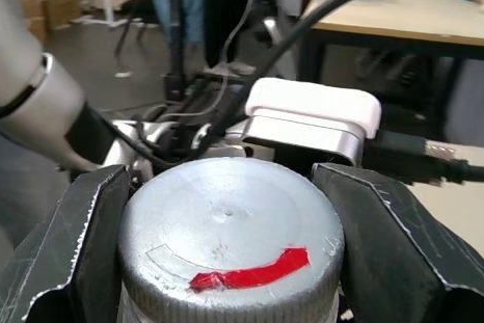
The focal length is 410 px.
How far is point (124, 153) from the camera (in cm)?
33.4
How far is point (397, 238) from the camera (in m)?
0.067
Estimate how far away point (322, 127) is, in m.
0.138
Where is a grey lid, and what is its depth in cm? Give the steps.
Location: (220, 213)
Opposite edges: (121, 250), (343, 250)
Size in the image = 343 - 121 = 222 px
True size: about 4.3 cm
Depth = focal length * true size / size in the image = 410 * 4.3 / 222 = 7.9 cm
